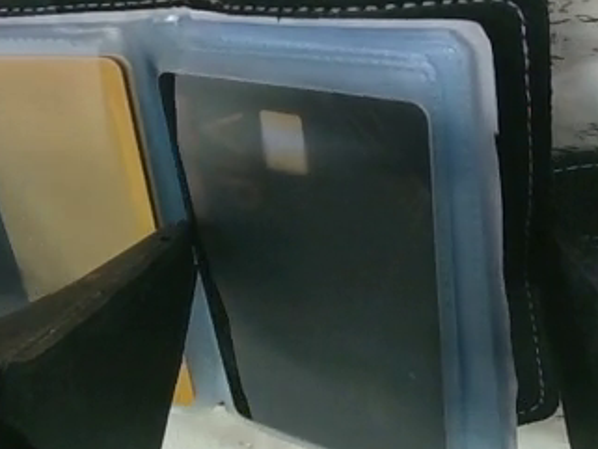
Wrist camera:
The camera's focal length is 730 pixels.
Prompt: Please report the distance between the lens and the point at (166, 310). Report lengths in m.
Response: ~0.136 meters

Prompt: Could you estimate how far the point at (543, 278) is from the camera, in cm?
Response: ~13.8 centimeters

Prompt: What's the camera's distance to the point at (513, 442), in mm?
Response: ~145 millimeters

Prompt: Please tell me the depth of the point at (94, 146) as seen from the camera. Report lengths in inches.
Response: ~5.9 inches

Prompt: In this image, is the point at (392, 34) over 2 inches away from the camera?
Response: yes

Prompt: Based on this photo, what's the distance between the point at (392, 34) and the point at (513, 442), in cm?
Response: ~8.4 centimeters

